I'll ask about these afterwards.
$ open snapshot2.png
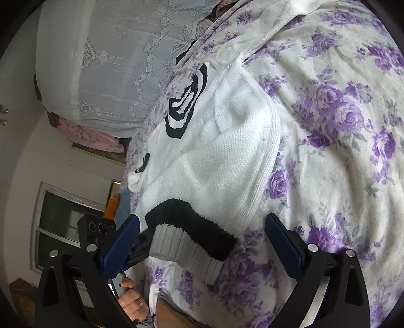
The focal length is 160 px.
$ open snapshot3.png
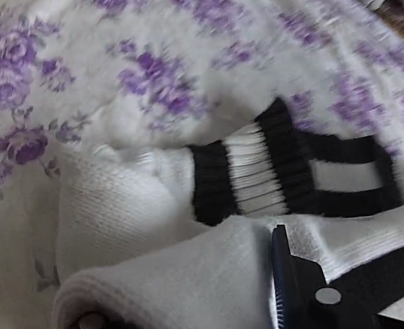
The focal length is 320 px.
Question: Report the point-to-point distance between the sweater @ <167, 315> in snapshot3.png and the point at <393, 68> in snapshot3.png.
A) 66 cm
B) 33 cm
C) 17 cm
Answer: B

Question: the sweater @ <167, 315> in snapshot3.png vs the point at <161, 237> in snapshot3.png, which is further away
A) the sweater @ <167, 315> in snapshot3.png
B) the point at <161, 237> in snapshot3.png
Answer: B

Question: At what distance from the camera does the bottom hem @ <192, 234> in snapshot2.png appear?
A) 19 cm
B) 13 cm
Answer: B

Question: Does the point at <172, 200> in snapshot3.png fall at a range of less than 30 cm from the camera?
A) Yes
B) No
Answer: A

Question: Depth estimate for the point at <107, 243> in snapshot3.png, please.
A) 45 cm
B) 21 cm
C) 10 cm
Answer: C

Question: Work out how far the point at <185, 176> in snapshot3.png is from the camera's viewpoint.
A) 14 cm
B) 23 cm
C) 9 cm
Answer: A

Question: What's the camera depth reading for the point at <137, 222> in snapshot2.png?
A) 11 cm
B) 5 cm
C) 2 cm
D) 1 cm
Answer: A

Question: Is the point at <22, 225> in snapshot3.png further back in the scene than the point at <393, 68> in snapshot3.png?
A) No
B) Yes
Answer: A

